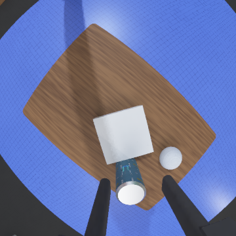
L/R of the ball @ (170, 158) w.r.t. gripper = right
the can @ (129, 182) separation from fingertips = 10.4 centimetres
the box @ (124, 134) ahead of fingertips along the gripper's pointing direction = 18.3 centimetres
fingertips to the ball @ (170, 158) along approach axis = 17.3 centimetres
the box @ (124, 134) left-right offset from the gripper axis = 0.6 centimetres left
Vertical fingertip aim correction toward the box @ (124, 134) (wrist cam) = up
